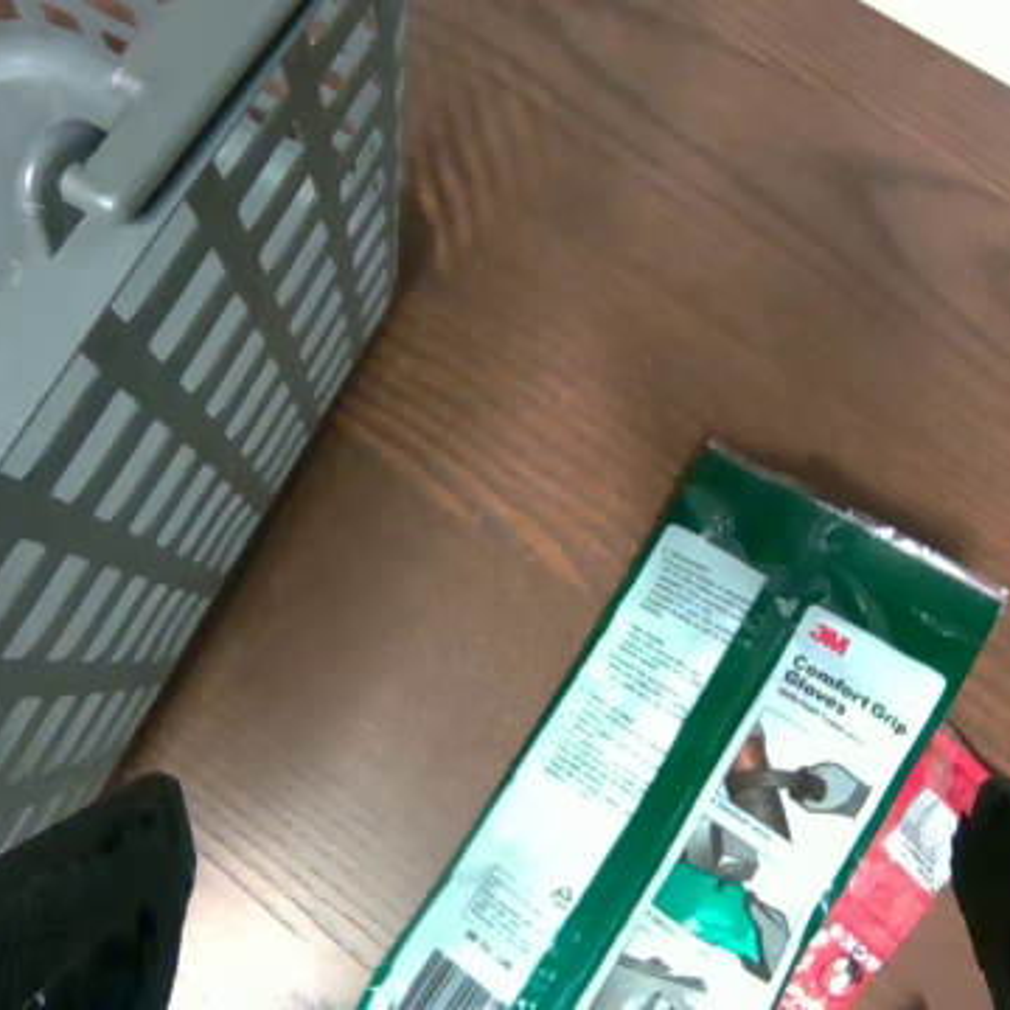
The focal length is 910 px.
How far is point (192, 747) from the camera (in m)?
0.382
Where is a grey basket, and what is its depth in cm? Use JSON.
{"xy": [4, 422], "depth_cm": 15.8}
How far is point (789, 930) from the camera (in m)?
0.339
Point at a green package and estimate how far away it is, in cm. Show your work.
Location: (708, 744)
Endpoints: (546, 716), (837, 897)
Size in pixels = √((837 − 546)² + (897 − 716)²) = 343 px
True size ≈ 13.3 cm
Distance from the camera = focal length × true size ÷ size in pixels = 910 × 13.3 ÷ 343 = 35.3 cm
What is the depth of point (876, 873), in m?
0.356
